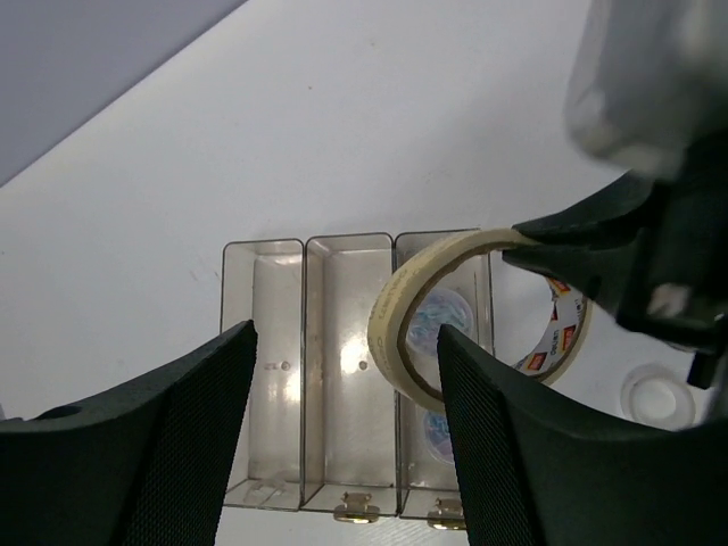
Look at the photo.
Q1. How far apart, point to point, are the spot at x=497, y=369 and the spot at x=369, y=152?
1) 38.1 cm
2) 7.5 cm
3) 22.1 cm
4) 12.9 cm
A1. 1) 38.1 cm

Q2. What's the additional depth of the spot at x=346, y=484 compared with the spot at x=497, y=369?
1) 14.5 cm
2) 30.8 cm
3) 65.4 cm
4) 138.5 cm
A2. 2) 30.8 cm

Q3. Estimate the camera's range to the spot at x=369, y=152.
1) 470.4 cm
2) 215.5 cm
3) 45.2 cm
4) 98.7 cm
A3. 3) 45.2 cm

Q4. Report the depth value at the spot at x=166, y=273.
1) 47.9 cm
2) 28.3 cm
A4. 1) 47.9 cm

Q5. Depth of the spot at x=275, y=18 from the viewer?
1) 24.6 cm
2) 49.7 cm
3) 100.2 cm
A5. 2) 49.7 cm

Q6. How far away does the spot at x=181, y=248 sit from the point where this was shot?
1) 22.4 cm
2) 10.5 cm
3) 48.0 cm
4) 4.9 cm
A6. 3) 48.0 cm

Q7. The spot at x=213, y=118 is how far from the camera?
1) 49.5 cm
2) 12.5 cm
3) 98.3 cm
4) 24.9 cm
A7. 1) 49.5 cm

